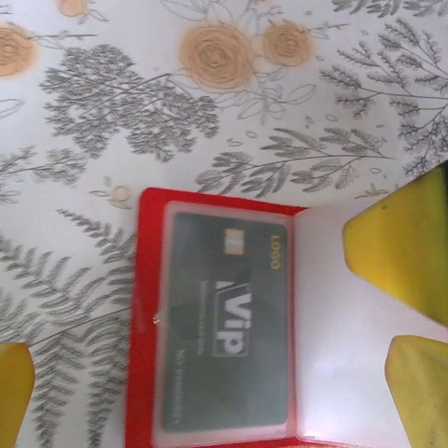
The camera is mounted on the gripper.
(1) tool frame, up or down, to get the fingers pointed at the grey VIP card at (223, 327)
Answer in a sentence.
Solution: Move the gripper down.
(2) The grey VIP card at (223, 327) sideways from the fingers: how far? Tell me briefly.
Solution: Should be 0.007 m to the right.
